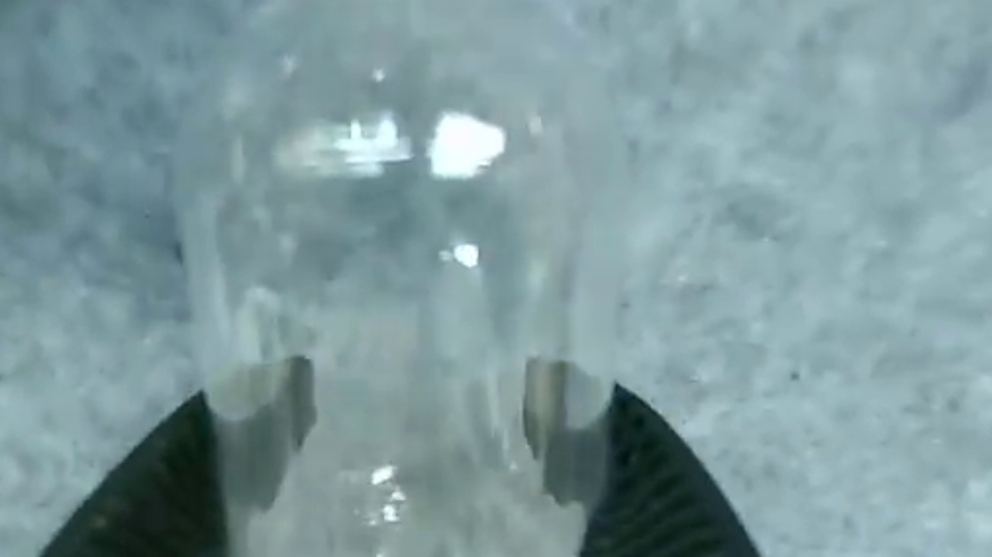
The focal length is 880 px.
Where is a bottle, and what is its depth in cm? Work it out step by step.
Position in the image: (316, 153)
Edge pixels: (183, 236), (618, 236)
Size in the image = 618 - 183 = 435 px
Actual size ≈ 6.1 cm
Depth = focal length × actual size / size in the image = 880 × 6.1 / 435 = 12.3 cm
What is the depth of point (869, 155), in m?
0.124
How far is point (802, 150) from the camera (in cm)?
12.3
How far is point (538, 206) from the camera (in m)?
0.116
